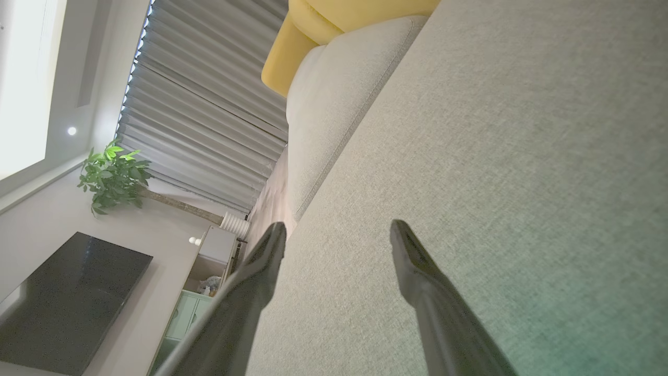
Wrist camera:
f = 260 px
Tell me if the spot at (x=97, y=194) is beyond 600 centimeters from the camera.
no
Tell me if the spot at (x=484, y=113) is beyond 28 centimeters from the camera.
no
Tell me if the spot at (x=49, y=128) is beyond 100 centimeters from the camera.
yes
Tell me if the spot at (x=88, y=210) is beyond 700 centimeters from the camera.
no
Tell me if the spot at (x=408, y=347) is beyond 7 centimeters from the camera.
yes
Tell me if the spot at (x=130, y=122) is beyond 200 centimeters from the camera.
yes
